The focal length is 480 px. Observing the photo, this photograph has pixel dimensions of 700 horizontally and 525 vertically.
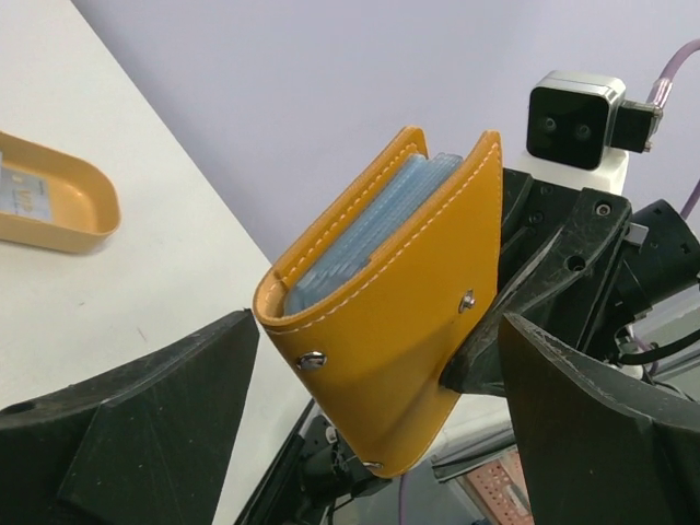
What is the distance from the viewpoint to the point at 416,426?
0.526 feet

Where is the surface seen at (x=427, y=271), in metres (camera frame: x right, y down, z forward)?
(0.021, 0.003, 0.126)

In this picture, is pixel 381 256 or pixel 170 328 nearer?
pixel 381 256

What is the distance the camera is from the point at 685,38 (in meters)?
0.614

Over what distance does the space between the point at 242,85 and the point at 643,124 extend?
2.195 feet

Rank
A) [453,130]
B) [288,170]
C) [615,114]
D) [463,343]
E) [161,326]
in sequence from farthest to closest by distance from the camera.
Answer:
[288,170] > [453,130] > [161,326] > [615,114] > [463,343]

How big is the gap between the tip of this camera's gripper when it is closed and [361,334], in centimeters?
3.3

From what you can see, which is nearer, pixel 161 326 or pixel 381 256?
pixel 381 256

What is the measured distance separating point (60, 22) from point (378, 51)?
456 mm

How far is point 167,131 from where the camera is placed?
78.0cm

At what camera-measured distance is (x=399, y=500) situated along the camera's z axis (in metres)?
0.731

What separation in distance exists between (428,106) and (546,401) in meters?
0.673

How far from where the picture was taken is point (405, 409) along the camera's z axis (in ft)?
0.496

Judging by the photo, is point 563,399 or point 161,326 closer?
point 563,399

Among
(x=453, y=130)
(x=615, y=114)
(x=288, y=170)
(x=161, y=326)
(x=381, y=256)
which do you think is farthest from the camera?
(x=288, y=170)

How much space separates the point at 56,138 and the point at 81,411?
0.625 meters

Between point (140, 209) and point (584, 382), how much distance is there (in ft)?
2.108

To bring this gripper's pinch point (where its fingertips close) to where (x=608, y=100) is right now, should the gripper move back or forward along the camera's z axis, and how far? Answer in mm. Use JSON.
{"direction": "forward", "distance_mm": 61}

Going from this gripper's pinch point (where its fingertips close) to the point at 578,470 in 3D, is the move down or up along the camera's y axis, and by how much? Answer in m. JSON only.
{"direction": "down", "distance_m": 0.019}

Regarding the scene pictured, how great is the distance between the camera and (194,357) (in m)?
0.105

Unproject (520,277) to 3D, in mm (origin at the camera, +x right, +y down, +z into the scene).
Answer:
(70, 6, 188)

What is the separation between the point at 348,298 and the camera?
0.355ft

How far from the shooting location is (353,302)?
11.0 centimetres

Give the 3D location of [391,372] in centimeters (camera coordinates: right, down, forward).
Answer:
(1.2, 3.2, 13.6)

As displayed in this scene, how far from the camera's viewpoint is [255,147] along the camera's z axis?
79.6 cm

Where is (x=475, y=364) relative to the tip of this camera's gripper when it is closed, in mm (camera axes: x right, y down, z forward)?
(34, 17, 11)

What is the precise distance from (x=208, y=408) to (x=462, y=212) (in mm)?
80
